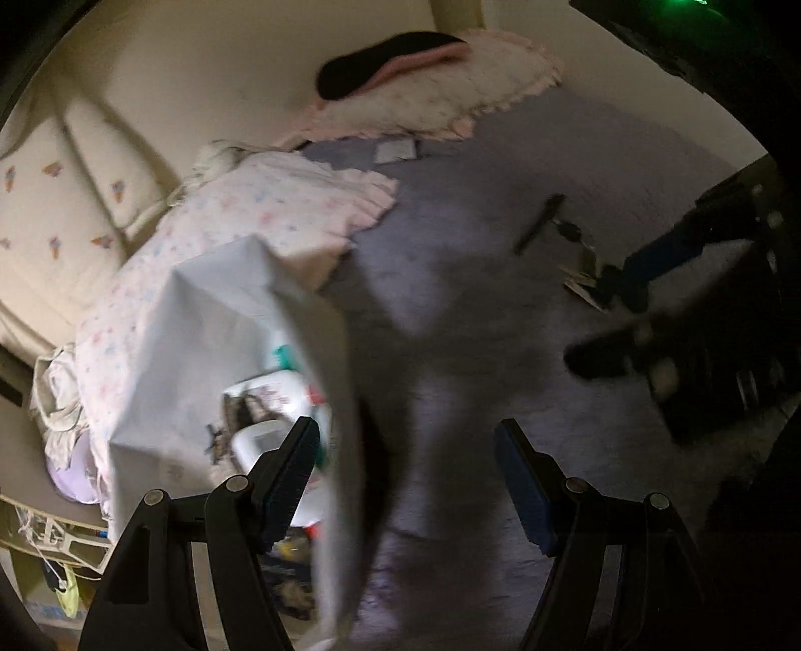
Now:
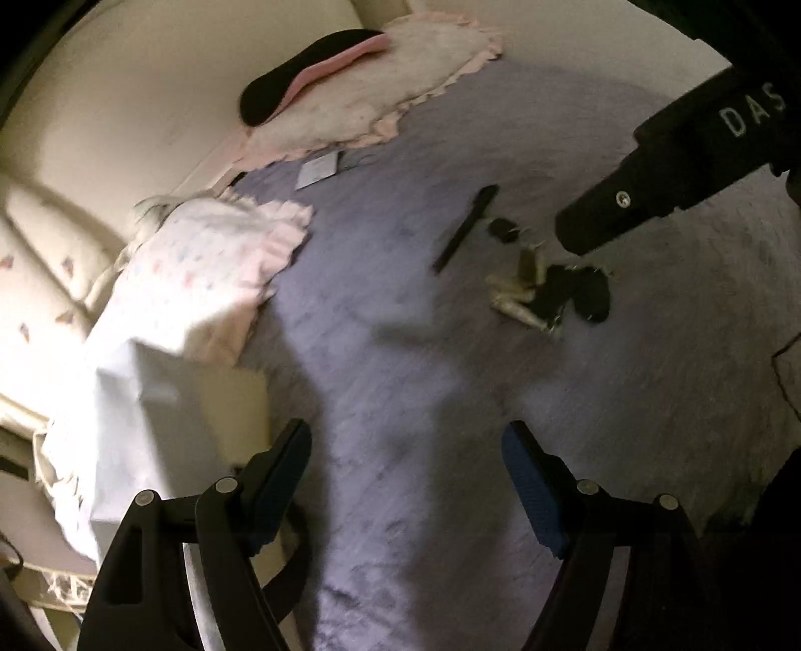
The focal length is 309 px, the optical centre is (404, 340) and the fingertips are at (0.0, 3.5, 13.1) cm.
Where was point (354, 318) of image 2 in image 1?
[444, 279]
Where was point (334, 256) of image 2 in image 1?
[420, 226]
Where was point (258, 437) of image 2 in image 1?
[339, 369]
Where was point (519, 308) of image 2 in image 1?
[583, 291]
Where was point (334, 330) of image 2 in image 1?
[422, 286]
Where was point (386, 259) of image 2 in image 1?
[472, 237]
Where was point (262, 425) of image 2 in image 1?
[342, 360]
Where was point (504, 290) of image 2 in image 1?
[572, 276]
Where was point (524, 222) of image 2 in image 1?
[586, 228]
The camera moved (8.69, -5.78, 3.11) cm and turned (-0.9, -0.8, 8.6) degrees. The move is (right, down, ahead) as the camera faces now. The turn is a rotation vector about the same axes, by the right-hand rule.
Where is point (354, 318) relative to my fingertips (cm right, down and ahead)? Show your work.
Same point in image 1: (444, 279)
Lens distortion: small
Without the rotation = (444, 279) rotated by (0.9, 0.8, -8.6) degrees = (439, 268)
Disparity in x = 439 − 354 = 85 px
Pixels from centre = 439 − 404 = 35 px
Depth = (focal length × move right − pixels from centre × move ahead) / disparity = (309 × 8.69 − 35 × 3.11) / 85 = (2685.21 − 108.85) / 85 = 2576.36 / 85 = 30.3 cm
Right of the camera = (x − centre x) × depth / focal length = (354 − 404) × 30.3 / 309 = -4.9 cm
Down from the camera = (y − centre y) × depth / focal length = (318 − 340) × 30.3 / 309 = -2.2 cm
From the fingertips = (right, down, depth) − fingertips = (-4.9, -2.2, 30.3) − (0.0, 3.5, 13.1) = (-4.9, -5.7, 17.2) cm
Would closing now pinch that exact spot? no
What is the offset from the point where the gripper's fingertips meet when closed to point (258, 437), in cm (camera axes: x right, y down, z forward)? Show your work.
Same point in image 1: (339, 369)
Lens distortion: too large to triangulate
Depth by eye ≈ 25.8 cm
Right of the camera ≈ -13.8 cm
Down from the camera ≈ 9.2 cm
From the fingertips = (right, down, depth) − fingertips = (-13.8, 9.2, 25.8) − (0.0, 3.5, 13.1) = (-13.8, 5.7, 12.7) cm
Would closing now pinch that exact spot? no
